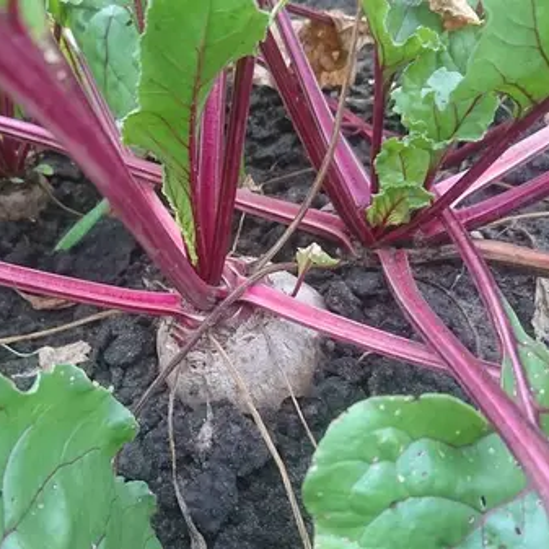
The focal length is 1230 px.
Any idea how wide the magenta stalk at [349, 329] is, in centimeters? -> 0.9 centimeters
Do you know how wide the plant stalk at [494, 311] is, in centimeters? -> 0.7 centimeters
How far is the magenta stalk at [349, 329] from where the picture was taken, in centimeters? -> 50.2 centimeters
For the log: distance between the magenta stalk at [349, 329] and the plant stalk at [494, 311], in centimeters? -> 5.9 centimeters
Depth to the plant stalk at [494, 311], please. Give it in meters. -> 0.480 meters
